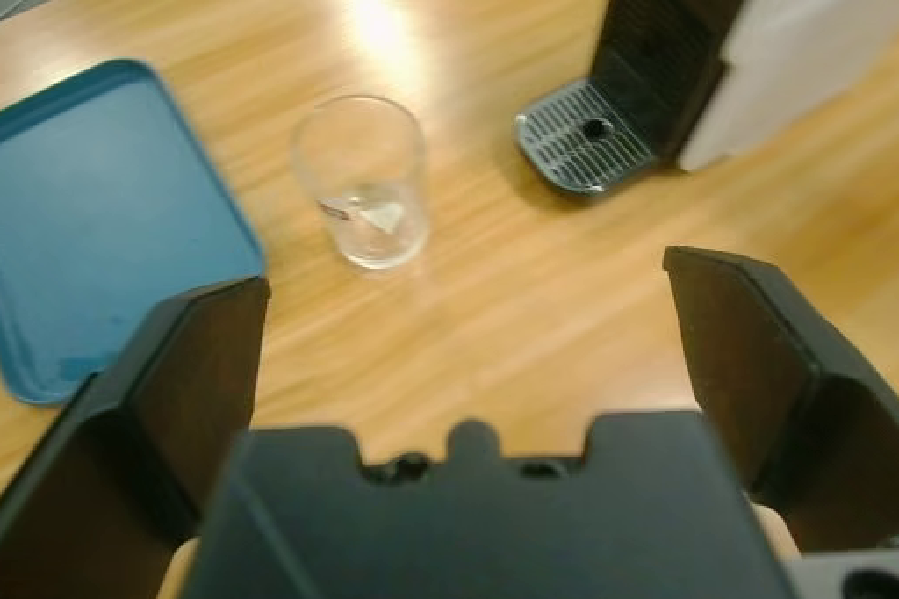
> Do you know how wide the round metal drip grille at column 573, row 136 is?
Around 3.1 inches.
